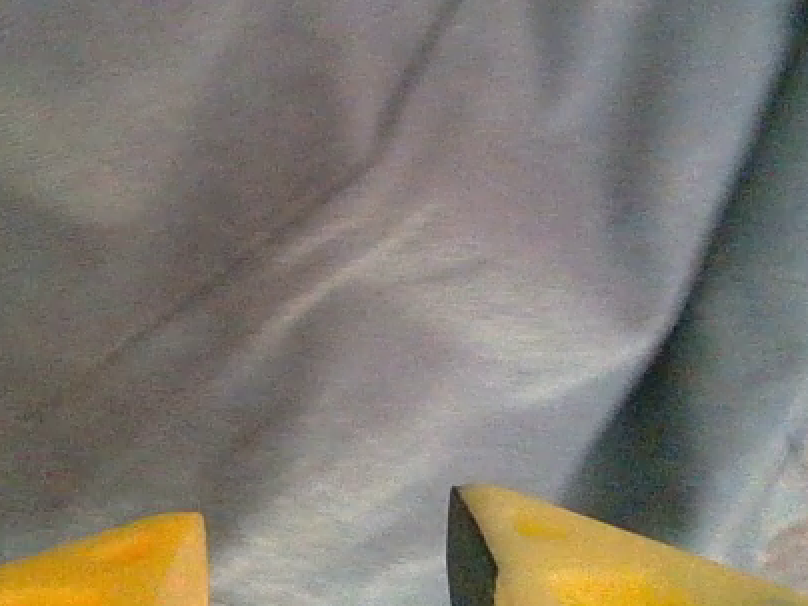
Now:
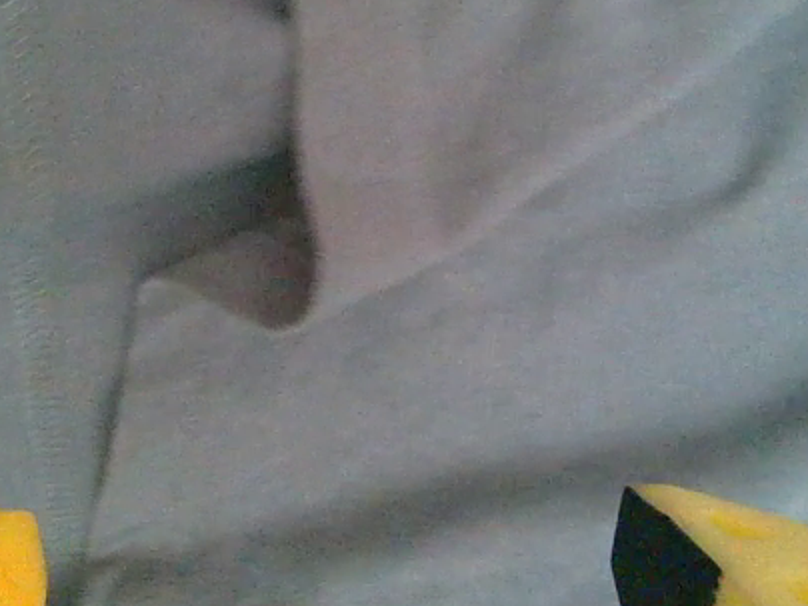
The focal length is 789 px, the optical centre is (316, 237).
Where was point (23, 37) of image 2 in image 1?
out of view
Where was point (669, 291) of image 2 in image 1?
out of view
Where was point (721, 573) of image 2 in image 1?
on the gripper
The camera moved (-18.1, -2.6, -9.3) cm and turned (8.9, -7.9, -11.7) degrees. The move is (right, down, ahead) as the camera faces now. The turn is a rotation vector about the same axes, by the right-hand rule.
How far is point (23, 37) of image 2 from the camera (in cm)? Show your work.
Match in image 1: out of view, so can't triangulate
Estimated depth ≈ 13.3 cm
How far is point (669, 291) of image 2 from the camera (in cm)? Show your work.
Match in image 1: out of view, so can't triangulate
Estimated depth ≈ 19.1 cm
